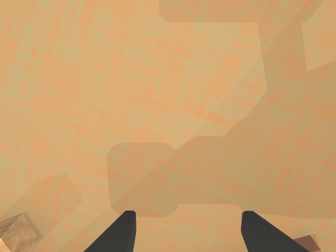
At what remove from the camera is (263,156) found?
0.12 metres

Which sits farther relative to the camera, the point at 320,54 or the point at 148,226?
the point at 148,226

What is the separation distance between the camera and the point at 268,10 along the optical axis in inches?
4.16

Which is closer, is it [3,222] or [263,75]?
[263,75]

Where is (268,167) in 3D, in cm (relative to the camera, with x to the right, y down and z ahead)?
(4.9, 2.0, 12.6)

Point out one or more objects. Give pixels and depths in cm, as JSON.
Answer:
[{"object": "cube", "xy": [17, 235], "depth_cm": 12.7}]

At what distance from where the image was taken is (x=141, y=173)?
127 millimetres

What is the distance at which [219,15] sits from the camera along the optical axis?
10.6 cm

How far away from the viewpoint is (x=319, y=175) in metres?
0.13

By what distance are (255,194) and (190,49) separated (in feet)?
0.25

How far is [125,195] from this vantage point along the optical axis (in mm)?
131

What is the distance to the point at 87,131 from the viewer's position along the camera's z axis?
0.398 feet

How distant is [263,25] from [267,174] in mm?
69

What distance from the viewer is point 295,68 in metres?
0.11

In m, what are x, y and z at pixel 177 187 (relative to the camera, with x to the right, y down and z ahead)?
(0.005, 0.030, 0.129)

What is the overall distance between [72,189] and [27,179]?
0.02 m

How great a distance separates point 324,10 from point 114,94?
9.4cm
